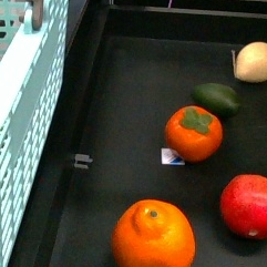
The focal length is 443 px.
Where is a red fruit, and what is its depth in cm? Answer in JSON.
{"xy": [251, 205], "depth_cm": 53.8}
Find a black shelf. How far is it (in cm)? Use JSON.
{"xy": [111, 134], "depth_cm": 73.2}
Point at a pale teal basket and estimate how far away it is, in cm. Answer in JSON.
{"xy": [17, 90], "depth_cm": 21.9}
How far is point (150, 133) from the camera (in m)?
0.74
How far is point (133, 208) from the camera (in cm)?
50.9
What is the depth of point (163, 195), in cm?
62.2
